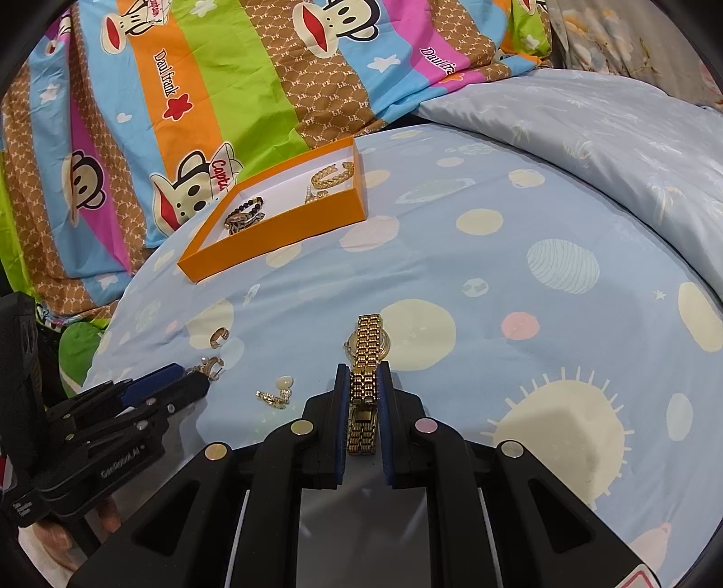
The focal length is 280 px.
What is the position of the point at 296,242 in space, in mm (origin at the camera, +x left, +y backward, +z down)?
(61, -244, -56)

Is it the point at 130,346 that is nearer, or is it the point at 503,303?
the point at 503,303

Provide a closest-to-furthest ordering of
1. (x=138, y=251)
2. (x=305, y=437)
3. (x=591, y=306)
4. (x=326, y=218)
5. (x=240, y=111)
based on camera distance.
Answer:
(x=305, y=437), (x=591, y=306), (x=326, y=218), (x=240, y=111), (x=138, y=251)

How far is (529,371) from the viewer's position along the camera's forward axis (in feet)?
0.354

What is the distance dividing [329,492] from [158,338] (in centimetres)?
23.8

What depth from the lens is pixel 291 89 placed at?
0.417 m

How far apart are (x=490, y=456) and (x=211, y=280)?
280 millimetres

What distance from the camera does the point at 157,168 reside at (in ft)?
1.282

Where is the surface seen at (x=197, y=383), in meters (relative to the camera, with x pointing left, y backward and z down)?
(0.109, -0.156, 0.052)

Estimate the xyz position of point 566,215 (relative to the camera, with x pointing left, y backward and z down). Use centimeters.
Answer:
(-15.0, -16.0, -6.6)

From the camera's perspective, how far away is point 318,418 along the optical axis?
8.3 centimetres

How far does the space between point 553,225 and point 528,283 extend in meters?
0.063

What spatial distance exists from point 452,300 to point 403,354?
0.041m

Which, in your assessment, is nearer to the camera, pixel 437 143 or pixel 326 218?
pixel 326 218

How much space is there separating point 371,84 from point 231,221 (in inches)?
14.13

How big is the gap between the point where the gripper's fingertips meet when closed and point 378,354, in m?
0.015

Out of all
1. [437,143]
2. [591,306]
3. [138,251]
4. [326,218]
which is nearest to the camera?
[591,306]

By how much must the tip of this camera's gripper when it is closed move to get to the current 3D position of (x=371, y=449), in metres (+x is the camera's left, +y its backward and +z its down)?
(-0.002, 0.022, 0.025)

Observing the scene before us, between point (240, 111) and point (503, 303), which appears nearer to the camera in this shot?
point (503, 303)

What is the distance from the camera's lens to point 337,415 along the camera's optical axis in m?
0.084

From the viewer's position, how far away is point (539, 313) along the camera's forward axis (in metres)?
0.124

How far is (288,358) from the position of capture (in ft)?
0.520

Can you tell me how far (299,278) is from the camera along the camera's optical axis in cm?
20.4

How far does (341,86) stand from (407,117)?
0.141 m

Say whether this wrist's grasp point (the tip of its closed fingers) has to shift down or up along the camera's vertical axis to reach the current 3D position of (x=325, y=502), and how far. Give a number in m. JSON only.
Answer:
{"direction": "down", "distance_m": 0.050}

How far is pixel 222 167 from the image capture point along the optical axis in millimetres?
441

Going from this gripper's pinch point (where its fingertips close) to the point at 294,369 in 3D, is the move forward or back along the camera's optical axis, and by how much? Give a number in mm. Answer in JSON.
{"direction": "forward", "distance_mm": 23}
